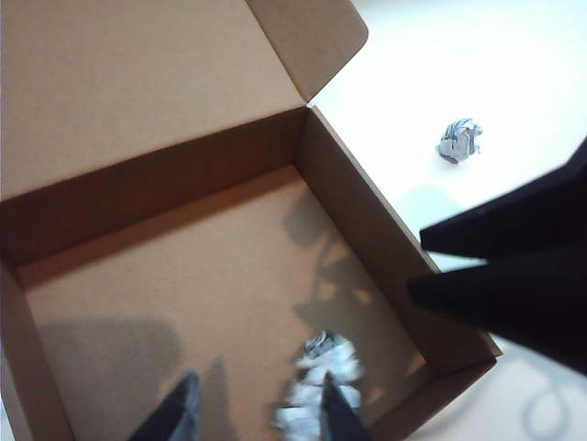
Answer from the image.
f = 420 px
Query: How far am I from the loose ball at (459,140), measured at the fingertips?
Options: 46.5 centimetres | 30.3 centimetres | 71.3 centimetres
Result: 30.3 centimetres
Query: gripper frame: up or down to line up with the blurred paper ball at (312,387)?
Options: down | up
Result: down
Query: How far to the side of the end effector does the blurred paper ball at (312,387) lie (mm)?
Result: 15 millimetres right
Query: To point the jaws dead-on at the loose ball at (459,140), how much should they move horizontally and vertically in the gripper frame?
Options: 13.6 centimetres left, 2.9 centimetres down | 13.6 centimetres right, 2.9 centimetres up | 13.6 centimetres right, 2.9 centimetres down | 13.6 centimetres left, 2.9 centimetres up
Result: 13.6 centimetres right, 2.9 centimetres down
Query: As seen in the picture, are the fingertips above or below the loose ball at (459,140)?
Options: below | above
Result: below
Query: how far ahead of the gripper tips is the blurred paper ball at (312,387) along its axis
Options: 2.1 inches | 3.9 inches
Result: 3.9 inches
